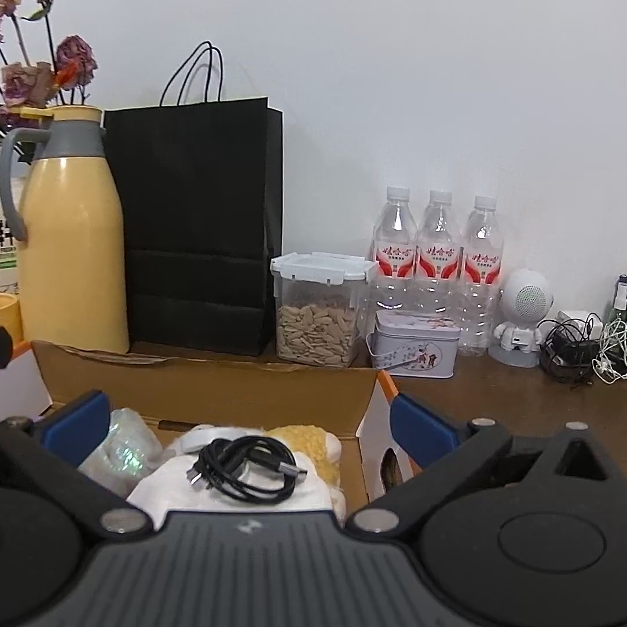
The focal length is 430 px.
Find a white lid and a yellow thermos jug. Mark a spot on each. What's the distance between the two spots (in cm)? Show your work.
White lid: at (307, 267), depth ≈ 49.4 cm
Yellow thermos jug: at (65, 226), depth ≈ 44.2 cm
Offset in the image plane ≈ 27.3 cm
Depth offset = 49.4 - 44.2 = 5.2 cm
Straight-line distance = √(offset in the image plane² + depth offset²) = √(27.3² + 5.2²) = 27.8 cm
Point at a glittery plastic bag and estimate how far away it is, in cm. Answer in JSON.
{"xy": [129, 453], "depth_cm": 22.8}
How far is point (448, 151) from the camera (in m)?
0.544
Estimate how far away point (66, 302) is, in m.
0.460
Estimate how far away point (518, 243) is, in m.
0.546
